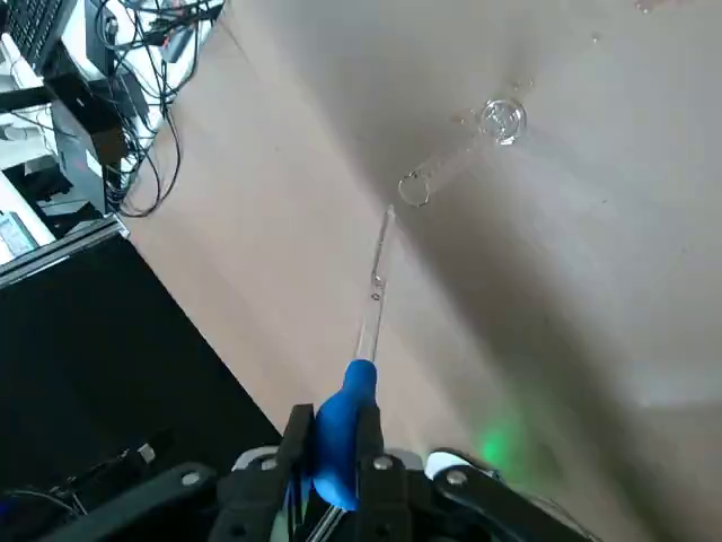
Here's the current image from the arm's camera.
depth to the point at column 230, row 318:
1208 millimetres
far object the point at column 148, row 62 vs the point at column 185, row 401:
the point at column 185, row 401
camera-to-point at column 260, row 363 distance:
1243 millimetres
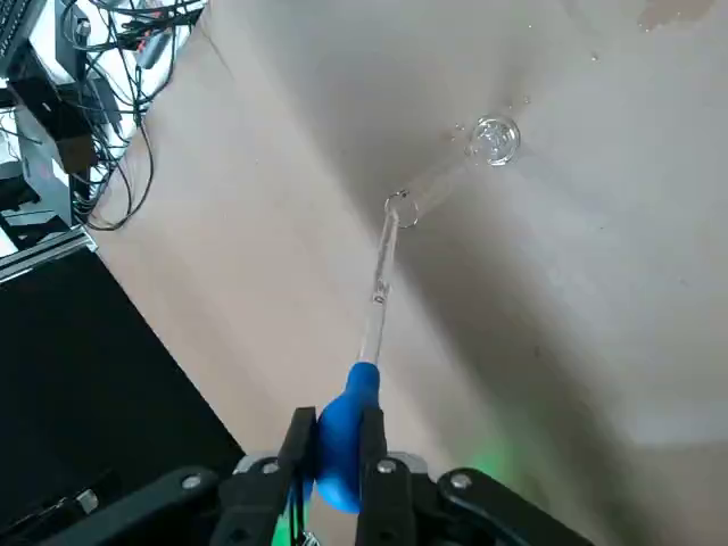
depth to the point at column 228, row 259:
915 millimetres
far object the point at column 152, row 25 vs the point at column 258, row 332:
the point at column 258, row 332
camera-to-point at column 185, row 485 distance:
100 millimetres
